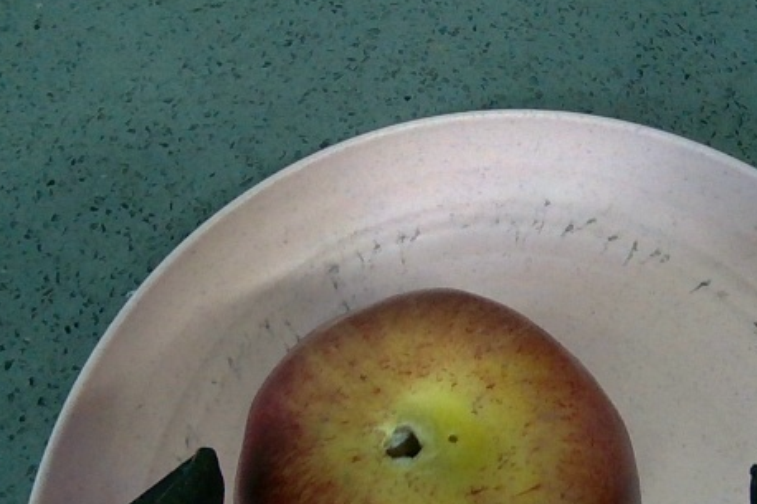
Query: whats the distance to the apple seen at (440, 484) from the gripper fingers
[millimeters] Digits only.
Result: 7
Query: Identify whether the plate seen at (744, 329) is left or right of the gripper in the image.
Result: right
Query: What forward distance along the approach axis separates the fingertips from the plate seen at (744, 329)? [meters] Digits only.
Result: 0.079
